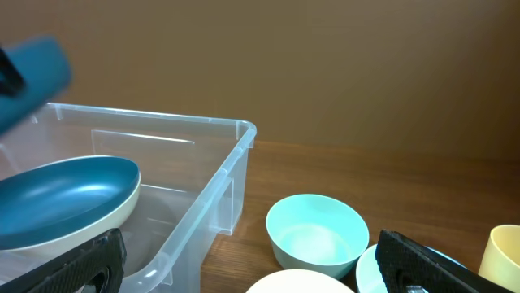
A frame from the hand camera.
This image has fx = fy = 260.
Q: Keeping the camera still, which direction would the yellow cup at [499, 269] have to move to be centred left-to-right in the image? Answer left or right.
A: left
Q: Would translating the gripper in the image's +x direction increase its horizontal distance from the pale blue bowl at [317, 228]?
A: no
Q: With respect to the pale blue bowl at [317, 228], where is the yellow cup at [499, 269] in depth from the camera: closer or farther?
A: closer
